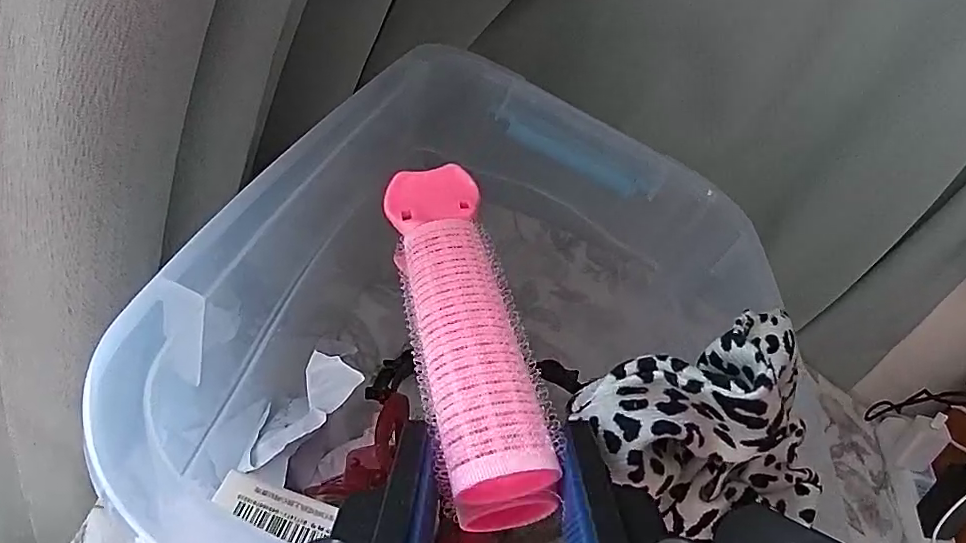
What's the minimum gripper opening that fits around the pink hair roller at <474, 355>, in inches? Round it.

Approx. 1 inch

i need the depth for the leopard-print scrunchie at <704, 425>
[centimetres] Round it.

Approx. 14 centimetres

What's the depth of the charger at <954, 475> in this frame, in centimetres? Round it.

Approx. 40 centimetres

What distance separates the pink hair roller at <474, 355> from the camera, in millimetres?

Approx. 129 millimetres

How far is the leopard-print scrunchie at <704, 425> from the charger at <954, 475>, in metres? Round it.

Approx. 0.46 metres

